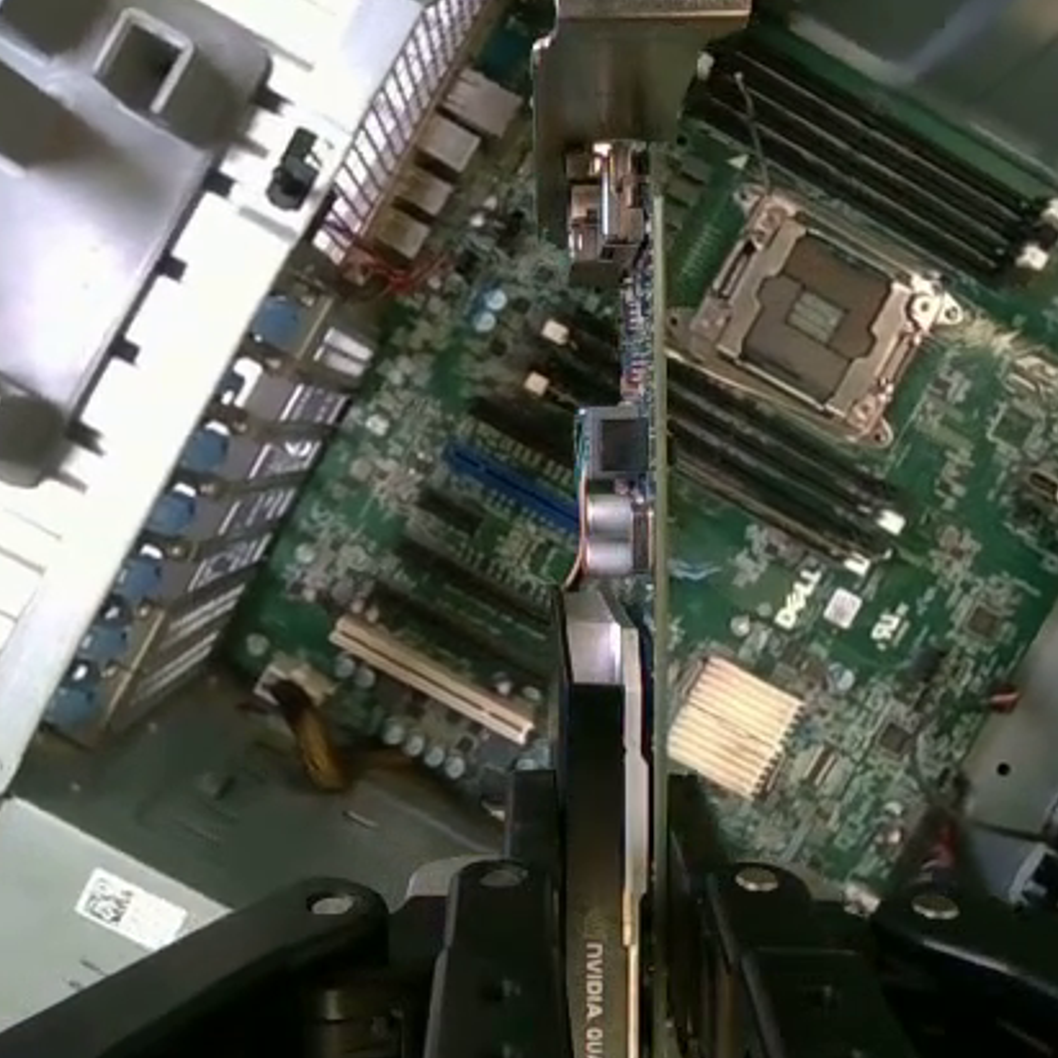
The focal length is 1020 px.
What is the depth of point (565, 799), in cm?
14.2
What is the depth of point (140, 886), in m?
0.260
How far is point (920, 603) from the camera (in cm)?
40.6
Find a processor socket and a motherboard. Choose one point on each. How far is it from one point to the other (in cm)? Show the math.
Processor socket: at (817, 315), depth ≈ 39.7 cm
Motherboard: at (930, 359), depth ≈ 40.0 cm
Difference in the image plane ≈ 4.9 cm
Depth difference = 40.0 − 39.7 = 0.3 cm
Total distance = √(difference in the image plane² + depth difference²) = √(4.9² + 0.3²) = 4.9 cm
